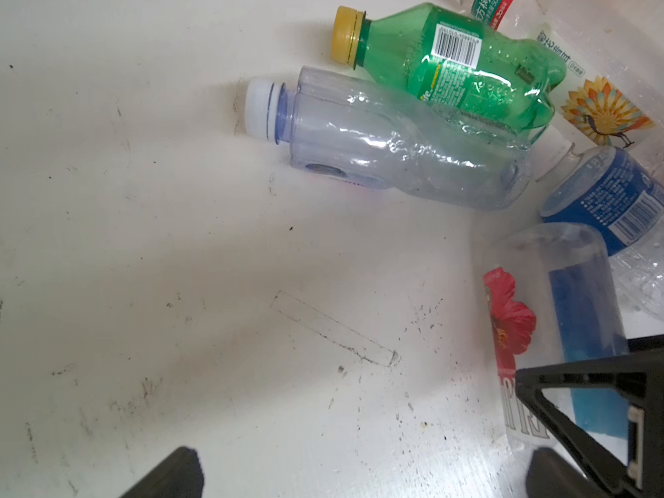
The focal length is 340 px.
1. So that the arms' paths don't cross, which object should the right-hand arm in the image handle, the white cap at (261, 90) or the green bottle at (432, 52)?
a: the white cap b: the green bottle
b
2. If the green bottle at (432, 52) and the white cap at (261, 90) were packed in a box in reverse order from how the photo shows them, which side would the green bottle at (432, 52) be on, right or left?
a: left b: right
a
